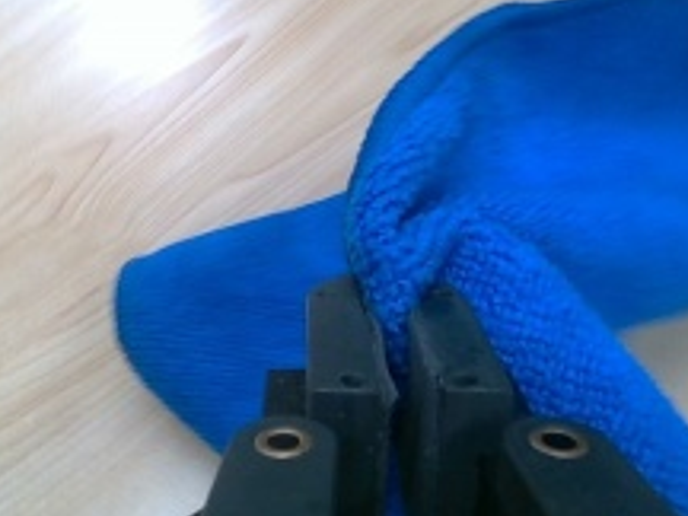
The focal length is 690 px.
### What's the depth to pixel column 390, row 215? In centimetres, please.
11 cm.

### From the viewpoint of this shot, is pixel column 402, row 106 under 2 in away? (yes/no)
No.

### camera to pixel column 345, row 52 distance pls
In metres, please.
0.28 m.

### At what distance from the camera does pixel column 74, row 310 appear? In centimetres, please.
21 cm.

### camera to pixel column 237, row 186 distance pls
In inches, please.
10 in.

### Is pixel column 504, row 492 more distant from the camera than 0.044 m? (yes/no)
Yes.

